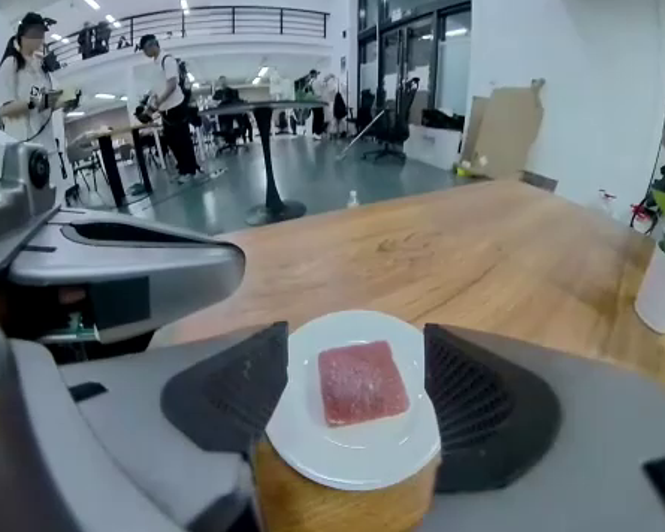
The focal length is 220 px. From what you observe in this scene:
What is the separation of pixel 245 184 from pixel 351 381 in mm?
2411

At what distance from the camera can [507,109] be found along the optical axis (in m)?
1.771

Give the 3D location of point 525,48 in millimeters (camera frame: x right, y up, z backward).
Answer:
(2140, 2334, -1227)

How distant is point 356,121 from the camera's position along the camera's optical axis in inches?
171.95

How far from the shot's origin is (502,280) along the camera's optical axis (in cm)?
26.9

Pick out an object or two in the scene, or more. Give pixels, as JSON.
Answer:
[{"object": "small round white plate", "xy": [353, 455]}]

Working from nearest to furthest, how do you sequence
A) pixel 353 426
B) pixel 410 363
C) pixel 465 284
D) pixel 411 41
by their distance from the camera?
pixel 353 426 < pixel 410 363 < pixel 465 284 < pixel 411 41

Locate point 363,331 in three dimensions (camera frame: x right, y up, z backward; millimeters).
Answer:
(30, -65, -225)

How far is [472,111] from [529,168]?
1.077m

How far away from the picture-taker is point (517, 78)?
151.0cm

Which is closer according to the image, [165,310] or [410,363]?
[165,310]

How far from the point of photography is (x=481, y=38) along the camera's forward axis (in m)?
1.565

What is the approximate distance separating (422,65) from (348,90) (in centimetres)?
207.4

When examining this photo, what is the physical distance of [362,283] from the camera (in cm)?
29.1

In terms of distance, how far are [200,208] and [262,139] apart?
896 millimetres

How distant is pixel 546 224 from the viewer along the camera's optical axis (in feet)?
1.224

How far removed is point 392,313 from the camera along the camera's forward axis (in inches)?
9.84

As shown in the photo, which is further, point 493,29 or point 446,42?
point 446,42
